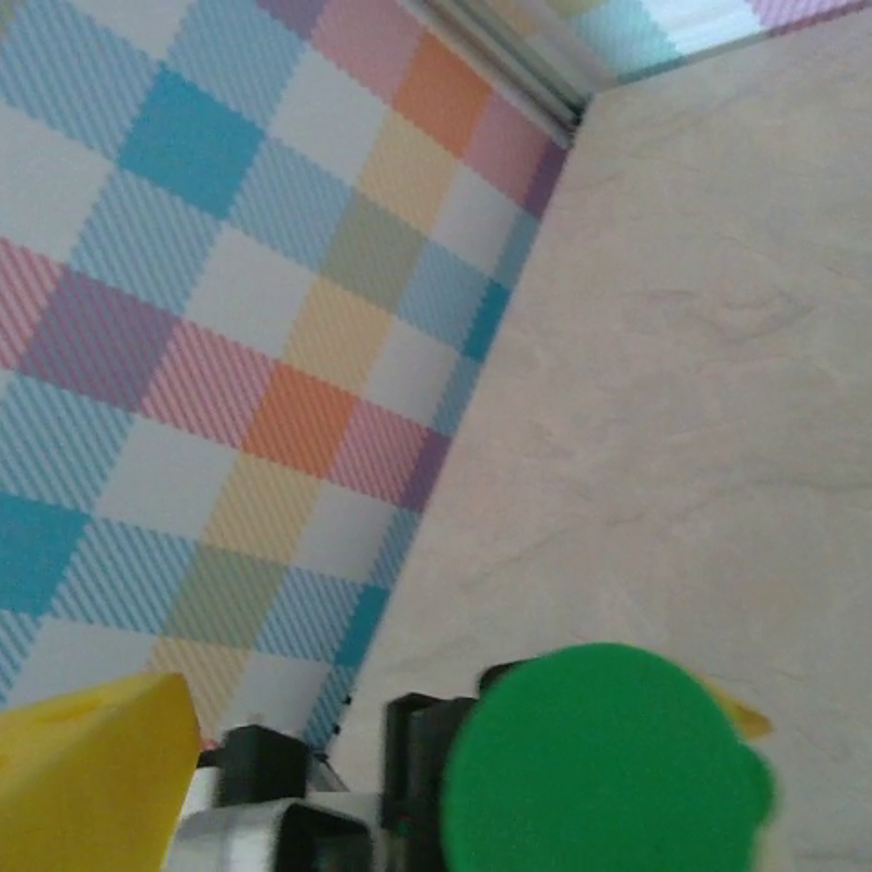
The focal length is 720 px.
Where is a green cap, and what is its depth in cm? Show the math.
Position in the image: (600, 762)
Edges: (451, 757), (758, 757)
Size in pixels = 758 - 451 = 307 px
Actual size ≈ 3.9 cm
Distance from the camera = focal length · actual size / size in pixels = 720 · 3.9 / 307 = 9.1 cm
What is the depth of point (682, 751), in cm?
9.0
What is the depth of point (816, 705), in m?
0.368
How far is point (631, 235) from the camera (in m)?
0.607
